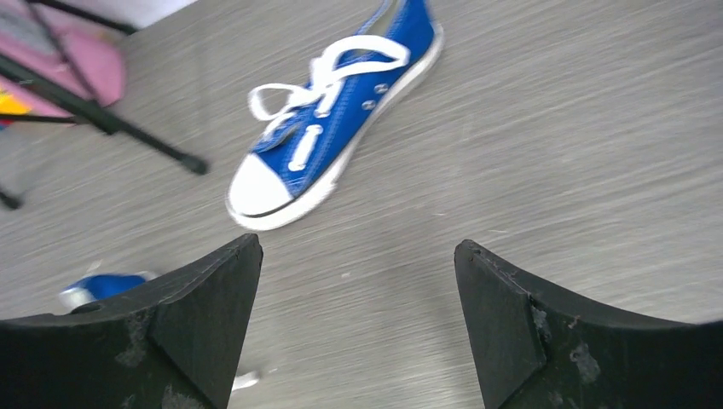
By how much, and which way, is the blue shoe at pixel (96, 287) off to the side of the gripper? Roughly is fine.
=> left: 24 centimetres
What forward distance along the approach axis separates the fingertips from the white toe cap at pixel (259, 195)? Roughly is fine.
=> ~13 centimetres
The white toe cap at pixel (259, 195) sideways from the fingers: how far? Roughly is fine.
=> left: 9 centimetres
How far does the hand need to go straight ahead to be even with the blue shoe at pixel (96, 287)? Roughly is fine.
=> ~7 centimetres
